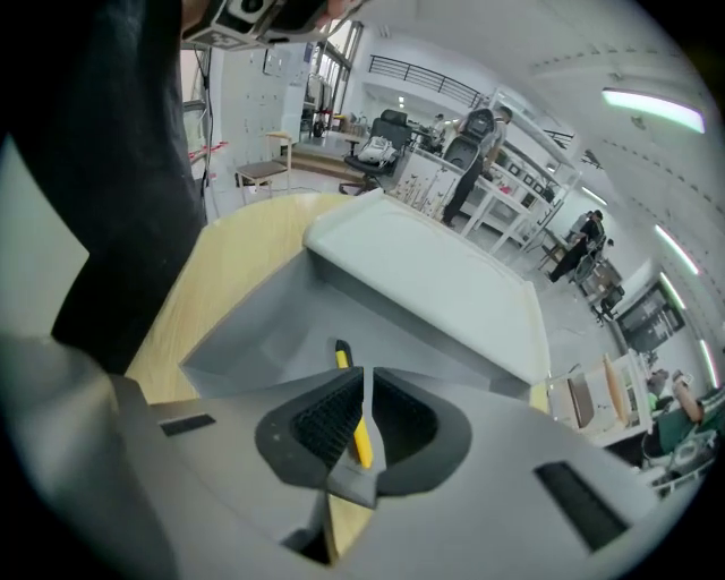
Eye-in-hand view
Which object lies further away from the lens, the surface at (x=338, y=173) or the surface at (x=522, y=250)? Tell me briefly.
The surface at (x=522, y=250) is further away.
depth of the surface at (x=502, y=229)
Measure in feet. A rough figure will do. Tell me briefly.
Somewhere near 9 ft.
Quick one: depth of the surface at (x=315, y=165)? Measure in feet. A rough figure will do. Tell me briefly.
The camera is 7 ft from the surface at (x=315, y=165).
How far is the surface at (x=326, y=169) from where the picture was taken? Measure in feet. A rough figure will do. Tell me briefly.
It's about 7 ft away.
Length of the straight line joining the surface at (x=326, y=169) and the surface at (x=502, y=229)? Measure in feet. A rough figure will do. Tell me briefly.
11 ft
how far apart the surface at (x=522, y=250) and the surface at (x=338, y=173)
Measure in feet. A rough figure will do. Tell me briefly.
The distance is about 12 ft.
